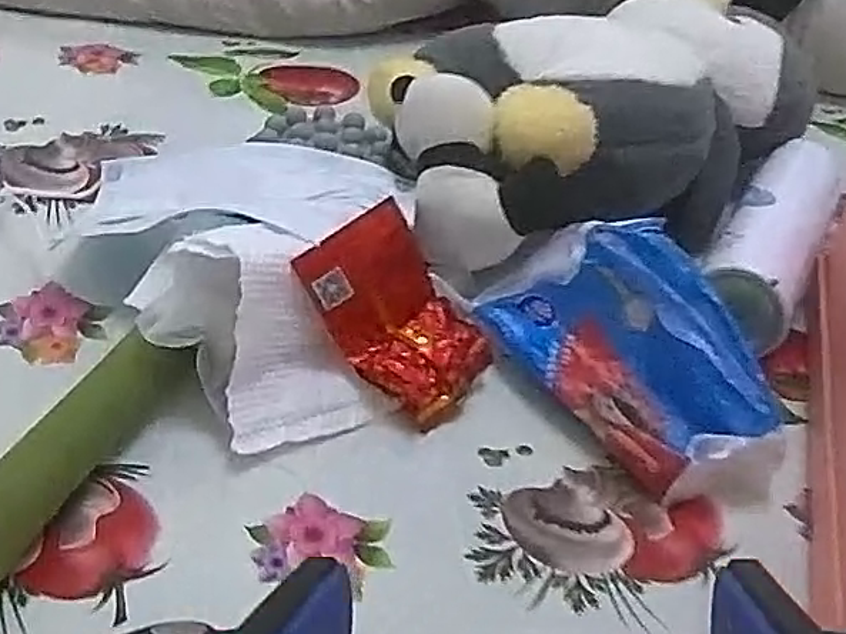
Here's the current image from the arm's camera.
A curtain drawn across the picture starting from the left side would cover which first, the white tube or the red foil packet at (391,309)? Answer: the red foil packet
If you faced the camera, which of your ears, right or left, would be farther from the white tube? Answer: right
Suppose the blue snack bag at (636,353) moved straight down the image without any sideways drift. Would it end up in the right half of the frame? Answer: yes
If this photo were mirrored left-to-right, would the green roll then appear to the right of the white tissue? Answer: yes
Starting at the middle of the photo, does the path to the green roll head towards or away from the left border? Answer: towards
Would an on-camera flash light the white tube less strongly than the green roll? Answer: yes
